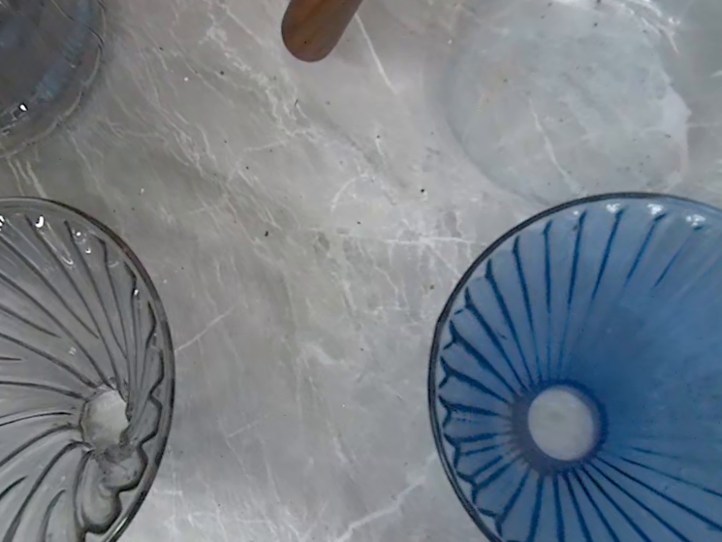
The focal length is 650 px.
- camera-to-pixel (x=18, y=330) distance: 8.3 inches.
- more distant: pixel (x=707, y=20) or pixel (x=660, y=454): Pixel (x=707, y=20).
- foreground pick, pixel (x=147, y=523) vs pixel (x=364, y=84): Pixel (x=147, y=523).
- viewer distance to pixel (x=232, y=241): 10.6 inches.
- pixel (x=364, y=84) → pixel (x=18, y=330) length: 6.6 inches.
